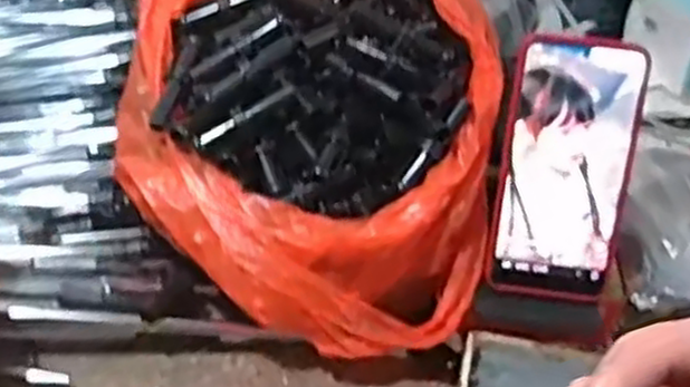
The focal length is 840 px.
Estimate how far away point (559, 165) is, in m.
0.516
